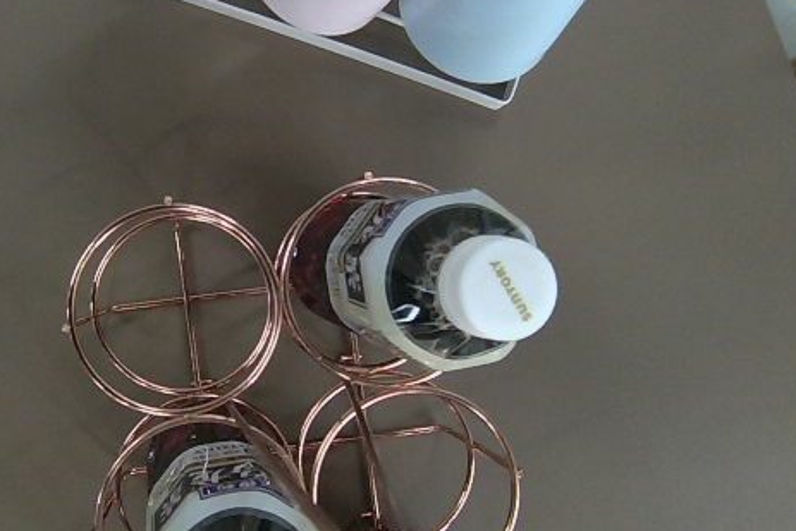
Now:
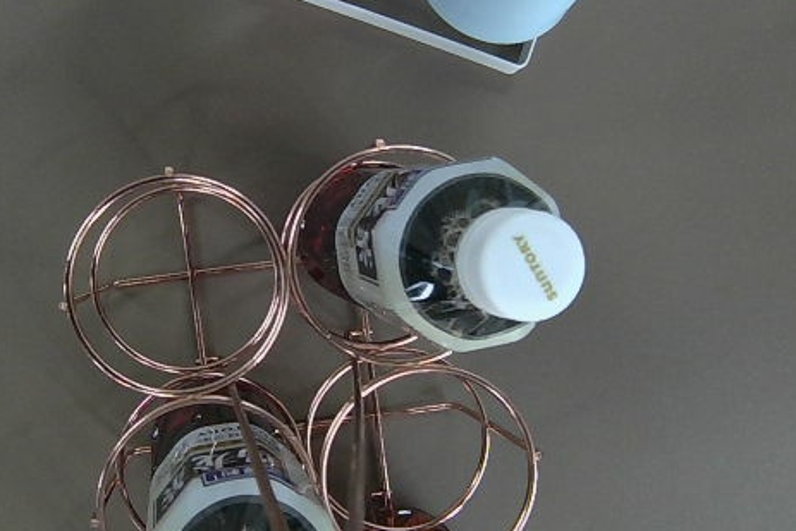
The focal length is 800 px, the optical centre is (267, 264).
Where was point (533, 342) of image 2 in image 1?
[518, 364]
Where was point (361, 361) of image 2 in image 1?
[352, 383]
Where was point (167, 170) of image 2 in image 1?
[166, 200]
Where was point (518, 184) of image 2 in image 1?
[495, 214]
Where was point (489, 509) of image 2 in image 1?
[476, 530]
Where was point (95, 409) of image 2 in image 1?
[93, 431]
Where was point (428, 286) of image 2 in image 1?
[413, 308]
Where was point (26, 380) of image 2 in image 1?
[28, 400]
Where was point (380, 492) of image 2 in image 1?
[370, 512]
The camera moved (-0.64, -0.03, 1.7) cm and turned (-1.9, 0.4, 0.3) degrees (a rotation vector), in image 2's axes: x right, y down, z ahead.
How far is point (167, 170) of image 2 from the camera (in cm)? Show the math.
Match in image 1: (166, 200)
Lens distortion: small
Without the rotation = (166, 200) rotated by (1.9, -0.4, -0.3) degrees = (160, 174)
Disparity in x = 160 - 167 = -7 px, too small to triangulate
Estimated depth ≈ 41.3 cm
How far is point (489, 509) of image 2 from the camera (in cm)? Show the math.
Match in image 1: (476, 530)
Lens distortion: small
Without the rotation = (476, 530) rotated by (1.9, -0.4, -0.3) degrees = (469, 499)
Disparity in x = 469 - 489 = -20 px
Pixels from centre = 469 - 267 = 202 px
Depth = (focal length × move right - pixels from centre × move ahead) / disparity = (800 × (-0.64) - 202 × 1.7) / (-20) = (-512 - 343.4) / (-20) = -855.4 / (-20) = 42.8 cm
